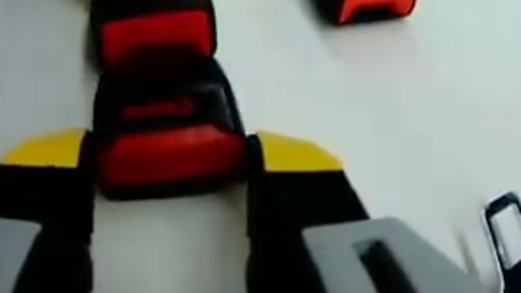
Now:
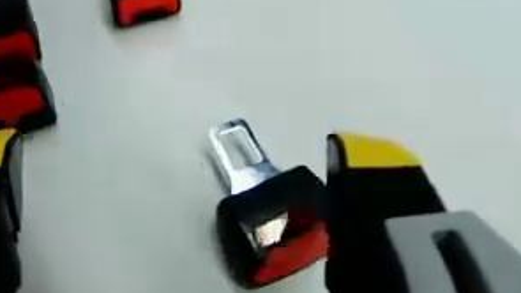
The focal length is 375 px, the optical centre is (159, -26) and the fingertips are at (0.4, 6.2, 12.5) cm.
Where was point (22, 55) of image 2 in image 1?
[191, 46]
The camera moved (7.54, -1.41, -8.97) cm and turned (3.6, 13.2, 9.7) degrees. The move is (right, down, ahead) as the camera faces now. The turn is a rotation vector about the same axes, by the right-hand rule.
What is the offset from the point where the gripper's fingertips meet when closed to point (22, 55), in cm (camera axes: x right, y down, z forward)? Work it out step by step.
Same point in image 1: (191, 46)
Lens distortion: too large to triangulate
Depth ≈ 22.7 cm
Right of the camera ≈ -8.9 cm
Down from the camera ≈ 5.2 cm
From the fingertips = (right, down, depth) − fingertips = (-8.9, 5.2, 22.7) − (0.4, 6.2, 12.5) = (-9.3, -1.0, 10.2) cm
Between the fingers? no
